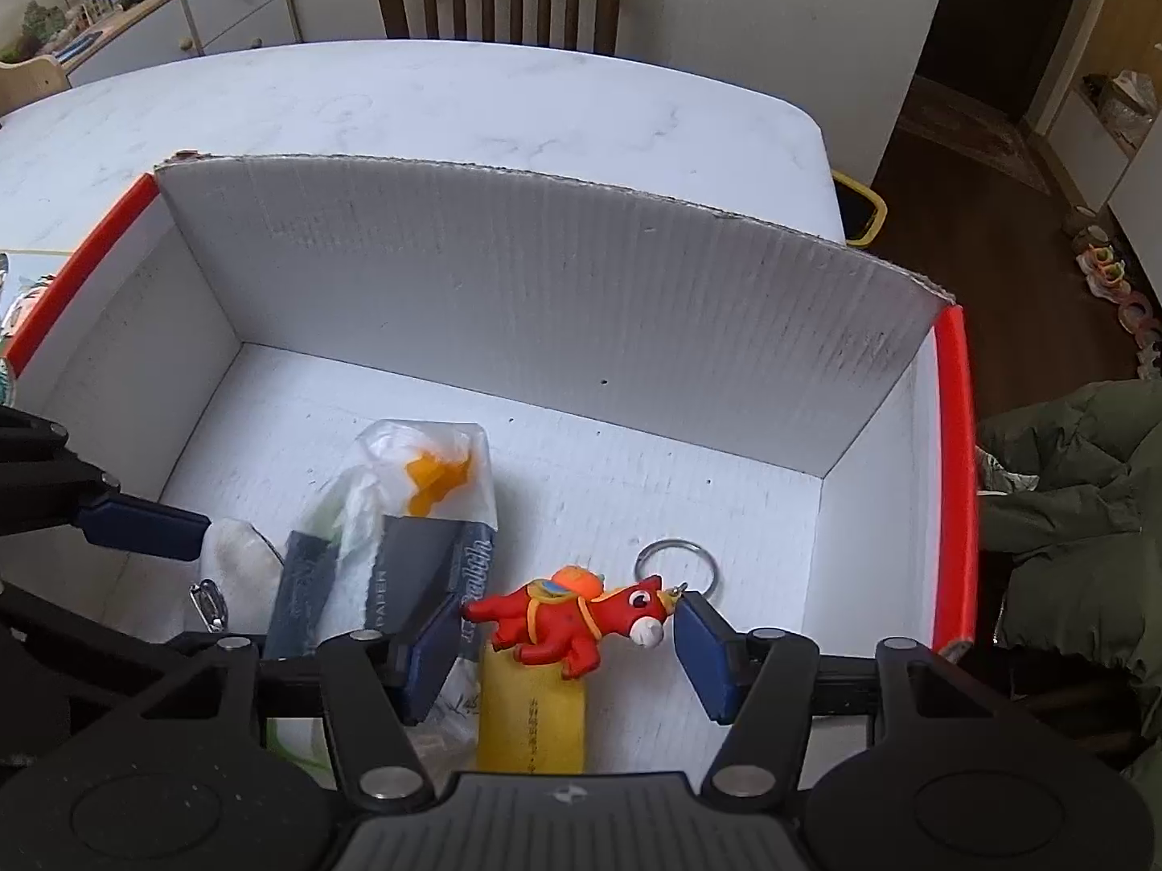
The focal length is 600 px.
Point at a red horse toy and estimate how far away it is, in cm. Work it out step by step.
Location: (544, 620)
Endpoints: (571, 590), (574, 678)
Size in the image = √((574 - 571)² + (678 - 590)²) = 88 px
Actual size ≈ 2.1 cm
Depth = focal length · actual size / size in the image = 600 · 2.1 / 88 = 14.3 cm
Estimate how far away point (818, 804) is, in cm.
5.0
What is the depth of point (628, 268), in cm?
16.7
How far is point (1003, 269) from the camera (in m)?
1.37
